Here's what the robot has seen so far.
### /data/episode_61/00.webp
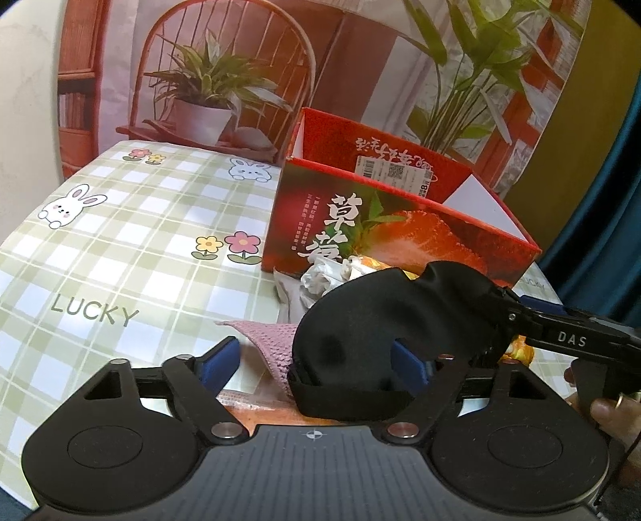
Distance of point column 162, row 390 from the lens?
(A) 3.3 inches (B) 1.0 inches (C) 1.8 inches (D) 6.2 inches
(A)

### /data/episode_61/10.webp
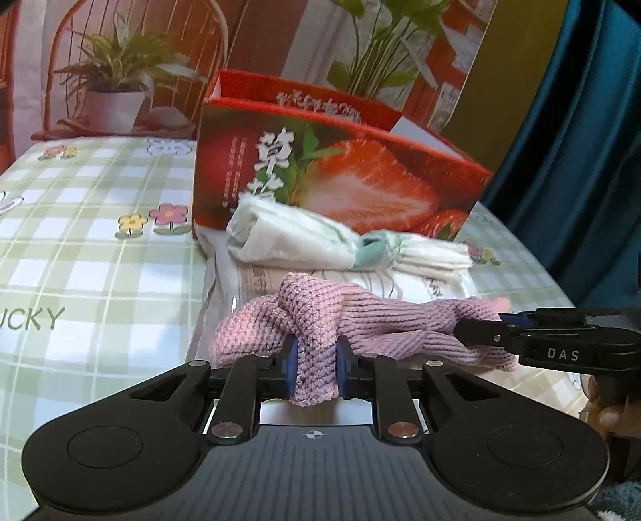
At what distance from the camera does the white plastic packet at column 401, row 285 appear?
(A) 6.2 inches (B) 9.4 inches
(B)

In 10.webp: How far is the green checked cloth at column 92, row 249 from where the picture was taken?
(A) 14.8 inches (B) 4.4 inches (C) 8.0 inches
(C)

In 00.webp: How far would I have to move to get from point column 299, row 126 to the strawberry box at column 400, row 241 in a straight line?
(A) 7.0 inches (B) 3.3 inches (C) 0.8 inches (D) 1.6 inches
(A)

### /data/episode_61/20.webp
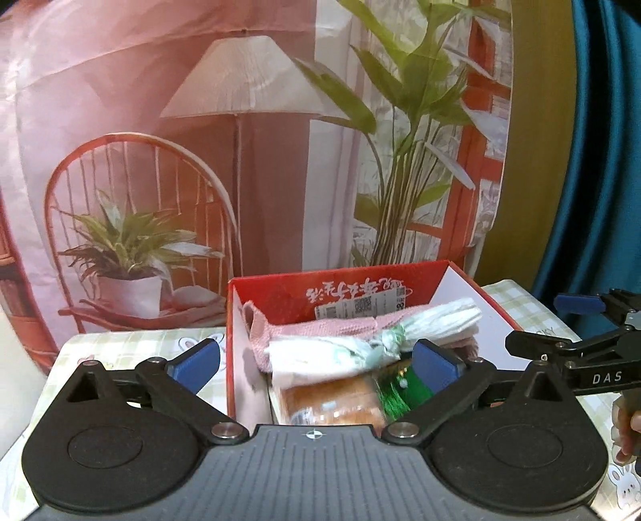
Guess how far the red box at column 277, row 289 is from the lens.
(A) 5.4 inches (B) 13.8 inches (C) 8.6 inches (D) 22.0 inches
(B)

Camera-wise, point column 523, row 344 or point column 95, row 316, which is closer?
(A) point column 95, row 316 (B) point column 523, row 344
(B)

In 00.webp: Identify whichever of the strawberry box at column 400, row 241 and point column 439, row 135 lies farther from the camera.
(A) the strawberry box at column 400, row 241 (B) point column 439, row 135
(B)

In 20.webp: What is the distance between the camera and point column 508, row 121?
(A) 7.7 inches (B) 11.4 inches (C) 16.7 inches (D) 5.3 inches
(C)

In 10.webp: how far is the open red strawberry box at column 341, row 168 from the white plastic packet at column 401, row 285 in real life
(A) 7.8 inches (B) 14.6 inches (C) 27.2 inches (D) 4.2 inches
(D)

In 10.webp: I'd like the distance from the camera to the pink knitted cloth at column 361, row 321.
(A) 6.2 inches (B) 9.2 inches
(A)

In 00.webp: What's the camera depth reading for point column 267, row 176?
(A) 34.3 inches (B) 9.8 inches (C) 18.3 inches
(C)

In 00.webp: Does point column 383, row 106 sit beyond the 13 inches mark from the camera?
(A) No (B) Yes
(B)

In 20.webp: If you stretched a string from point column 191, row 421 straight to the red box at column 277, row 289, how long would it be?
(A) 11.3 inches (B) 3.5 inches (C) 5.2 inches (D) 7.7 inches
(A)

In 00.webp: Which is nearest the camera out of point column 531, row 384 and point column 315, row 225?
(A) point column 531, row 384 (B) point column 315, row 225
(A)

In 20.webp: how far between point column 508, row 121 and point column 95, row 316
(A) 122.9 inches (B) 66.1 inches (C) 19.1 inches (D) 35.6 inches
(D)

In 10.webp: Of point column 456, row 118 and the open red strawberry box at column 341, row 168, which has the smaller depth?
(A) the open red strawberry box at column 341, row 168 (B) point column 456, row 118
(A)

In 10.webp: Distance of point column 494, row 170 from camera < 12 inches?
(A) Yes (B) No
(B)

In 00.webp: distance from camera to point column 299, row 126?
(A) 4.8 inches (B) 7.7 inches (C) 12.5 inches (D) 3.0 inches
(C)

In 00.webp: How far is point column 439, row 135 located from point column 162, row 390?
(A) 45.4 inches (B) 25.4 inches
(B)

